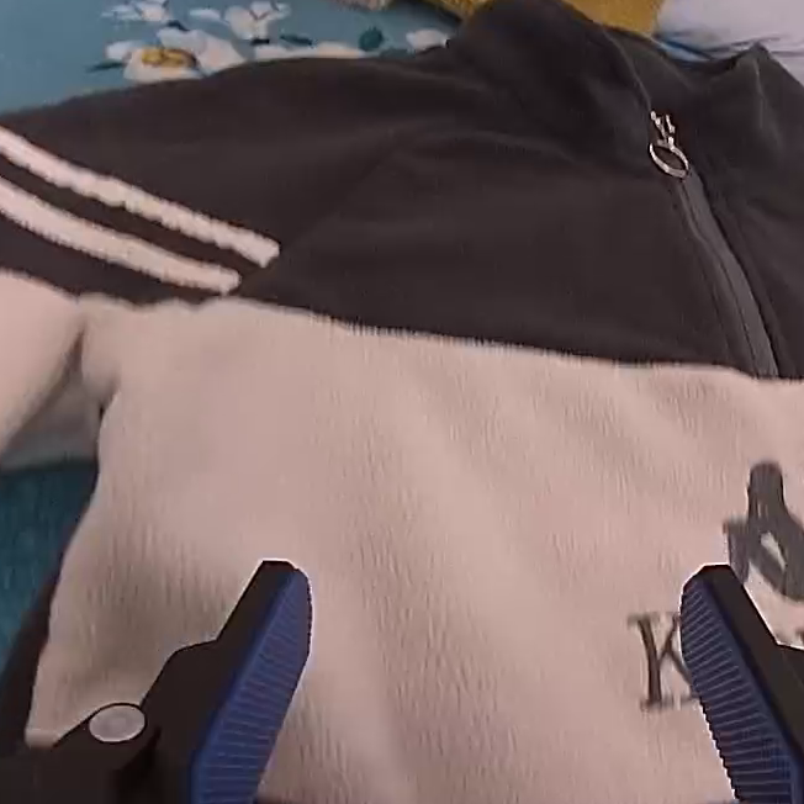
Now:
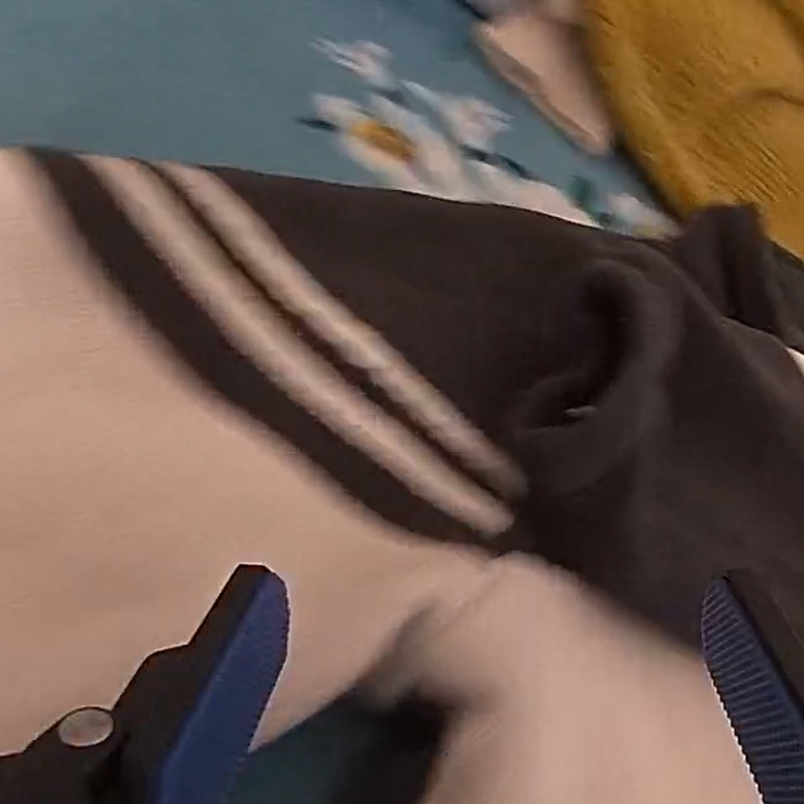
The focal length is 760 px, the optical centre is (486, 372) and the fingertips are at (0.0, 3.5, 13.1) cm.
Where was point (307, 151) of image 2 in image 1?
[88, 85]
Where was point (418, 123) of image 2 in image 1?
[201, 37]
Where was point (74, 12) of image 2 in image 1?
out of view
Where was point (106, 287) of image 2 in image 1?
out of view
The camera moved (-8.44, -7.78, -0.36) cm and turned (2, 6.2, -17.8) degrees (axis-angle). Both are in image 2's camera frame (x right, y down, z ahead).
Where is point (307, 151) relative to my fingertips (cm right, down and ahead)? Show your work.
Match in image 1: (88, 85)
Lens distortion: too large to triangulate
Depth ~ 26.2 cm
Right of the camera ~ -6.5 cm
Down from the camera ~ -8.0 cm
From the fingertips = (right, down, depth) - fingertips = (-6.5, -8.0, 26.2) - (0.0, 3.5, 13.1) = (-6.5, -11.5, 13.1) cm
Would the fingertips close on that exact spot? no
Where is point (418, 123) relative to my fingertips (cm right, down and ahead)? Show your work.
Match in image 1: (201, 37)
Lens distortion: too large to triangulate
Depth ~ 30.5 cm
Right of the camera ~ -2.8 cm
Down from the camera ~ -10.4 cm
From the fingertips = (right, down, depth) - fingertips = (-2.8, -10.4, 30.5) - (0.0, 3.5, 13.1) = (-2.8, -13.9, 17.4) cm
Would the fingertips close on that exact spot? no
